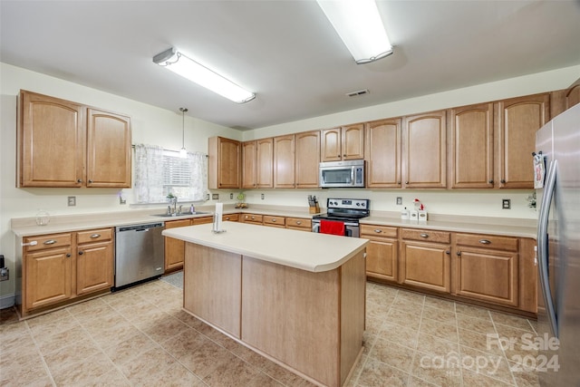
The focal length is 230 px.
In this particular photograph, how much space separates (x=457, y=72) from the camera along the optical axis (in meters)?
2.60

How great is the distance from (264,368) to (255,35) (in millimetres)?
2694

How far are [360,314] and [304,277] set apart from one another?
0.67 metres

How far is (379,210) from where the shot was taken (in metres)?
3.66

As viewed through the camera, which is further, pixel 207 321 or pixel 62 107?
pixel 62 107

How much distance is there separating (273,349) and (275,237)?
0.83 meters

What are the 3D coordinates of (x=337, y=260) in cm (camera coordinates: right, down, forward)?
(28, 39, 135)

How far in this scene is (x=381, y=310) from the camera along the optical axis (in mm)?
2525

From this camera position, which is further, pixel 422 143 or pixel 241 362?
pixel 422 143

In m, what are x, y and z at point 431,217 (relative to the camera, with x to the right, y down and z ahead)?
(1.99, 0.34, 3.23)

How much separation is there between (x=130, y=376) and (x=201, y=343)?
1.64 ft

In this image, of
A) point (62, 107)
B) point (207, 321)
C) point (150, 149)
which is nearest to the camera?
point (207, 321)

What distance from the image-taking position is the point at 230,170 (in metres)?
4.77

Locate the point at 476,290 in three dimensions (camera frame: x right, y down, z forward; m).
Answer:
(2.04, 1.06, 2.53)

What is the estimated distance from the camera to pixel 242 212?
182 inches

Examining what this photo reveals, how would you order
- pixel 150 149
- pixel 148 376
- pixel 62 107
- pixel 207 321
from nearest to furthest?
pixel 148 376
pixel 207 321
pixel 62 107
pixel 150 149

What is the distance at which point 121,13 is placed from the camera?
178 centimetres

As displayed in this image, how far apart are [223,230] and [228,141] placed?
2894 millimetres

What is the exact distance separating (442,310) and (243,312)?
2.17 meters

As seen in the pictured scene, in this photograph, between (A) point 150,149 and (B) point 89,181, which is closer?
(B) point 89,181

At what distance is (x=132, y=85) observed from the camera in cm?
298

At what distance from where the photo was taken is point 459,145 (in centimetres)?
281

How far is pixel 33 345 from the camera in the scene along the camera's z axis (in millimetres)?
1918
